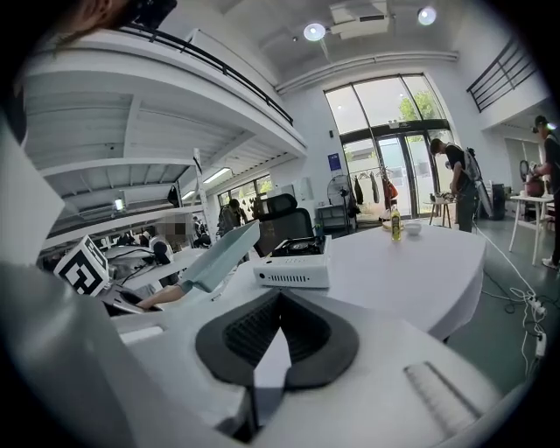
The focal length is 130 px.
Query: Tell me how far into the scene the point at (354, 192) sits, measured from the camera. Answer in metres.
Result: 3.154 m
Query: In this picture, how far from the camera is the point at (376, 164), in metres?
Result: 2.952 m
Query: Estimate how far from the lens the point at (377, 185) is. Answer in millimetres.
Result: 2949 mm
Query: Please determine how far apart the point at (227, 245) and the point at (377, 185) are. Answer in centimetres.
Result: 387.9 cm
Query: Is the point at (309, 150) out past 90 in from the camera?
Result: yes
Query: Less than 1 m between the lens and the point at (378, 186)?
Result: no
